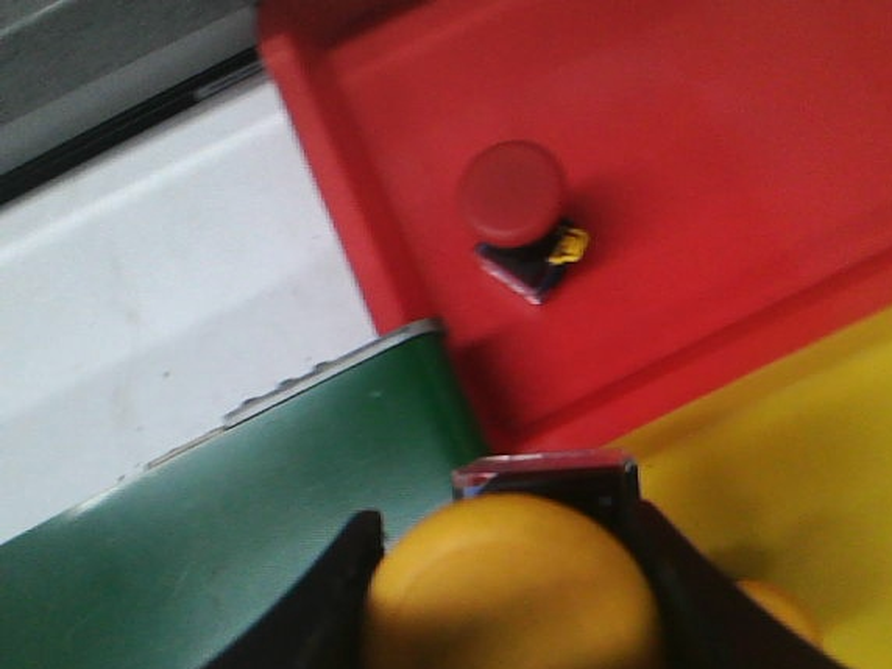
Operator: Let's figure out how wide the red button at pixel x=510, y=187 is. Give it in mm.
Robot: Roughly 37 millimetres.
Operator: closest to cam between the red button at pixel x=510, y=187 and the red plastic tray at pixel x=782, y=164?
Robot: That's the red button.
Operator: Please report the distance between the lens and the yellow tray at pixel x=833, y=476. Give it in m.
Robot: Roughly 0.303 metres.
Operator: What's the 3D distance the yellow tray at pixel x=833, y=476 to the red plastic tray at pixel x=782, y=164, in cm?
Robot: Close to 13.2 centimetres.
